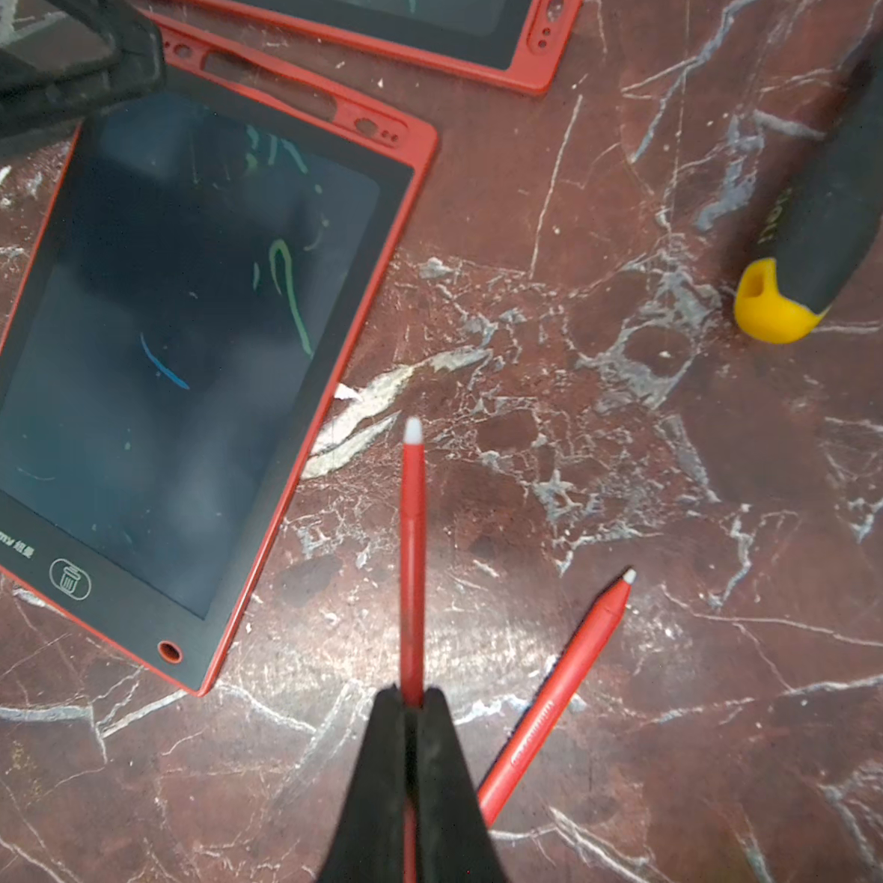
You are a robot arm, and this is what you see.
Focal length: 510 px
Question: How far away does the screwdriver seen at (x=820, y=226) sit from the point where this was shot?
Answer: Approx. 14.0cm

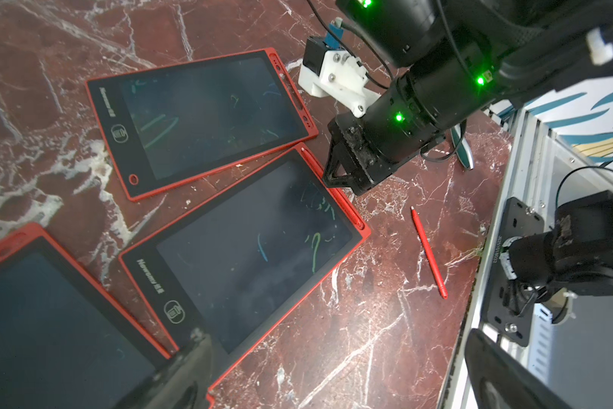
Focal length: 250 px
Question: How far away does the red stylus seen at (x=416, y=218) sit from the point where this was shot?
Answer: Approx. 35.2cm

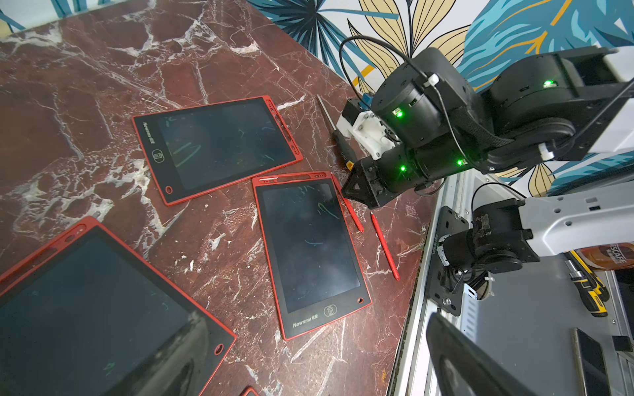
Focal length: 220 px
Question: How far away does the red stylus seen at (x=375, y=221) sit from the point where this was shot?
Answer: Approx. 40.9cm

